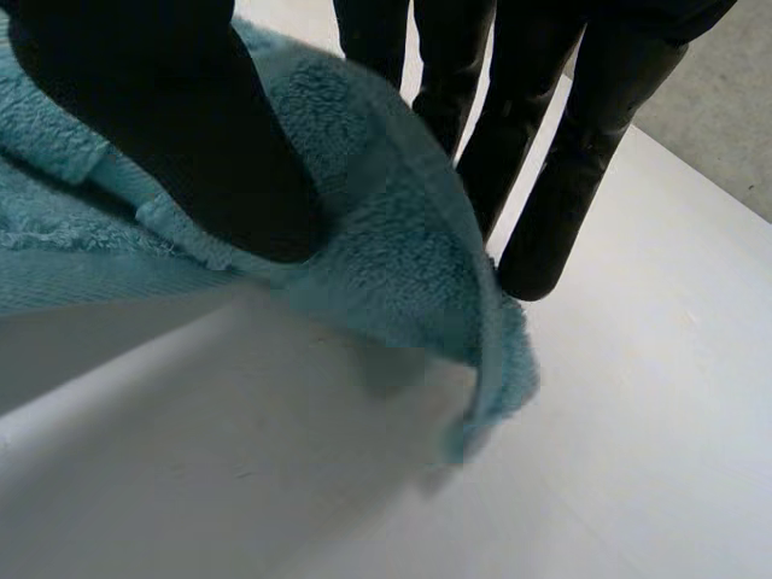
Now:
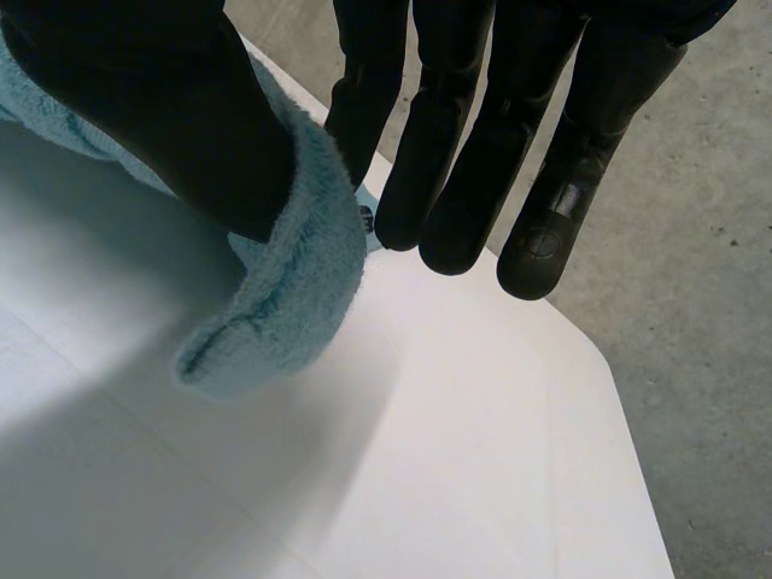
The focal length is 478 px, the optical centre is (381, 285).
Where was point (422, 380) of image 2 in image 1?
[739, 383]
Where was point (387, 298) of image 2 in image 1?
[674, 279]
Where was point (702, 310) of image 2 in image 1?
out of view
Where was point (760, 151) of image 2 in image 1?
out of view
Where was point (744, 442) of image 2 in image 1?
out of view
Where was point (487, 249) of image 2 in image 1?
[762, 219]
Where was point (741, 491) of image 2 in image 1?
out of view
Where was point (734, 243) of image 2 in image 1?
out of view
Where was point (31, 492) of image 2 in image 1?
[395, 482]
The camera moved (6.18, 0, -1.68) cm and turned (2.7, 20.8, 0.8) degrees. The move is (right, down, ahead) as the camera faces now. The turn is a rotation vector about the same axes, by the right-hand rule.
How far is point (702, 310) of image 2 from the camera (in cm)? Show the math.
In image 1: out of view, so can't triangulate
Depth ≈ 61.9 cm
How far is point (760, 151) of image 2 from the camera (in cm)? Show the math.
In image 1: out of view, so can't triangulate
Depth ≈ 54.1 cm
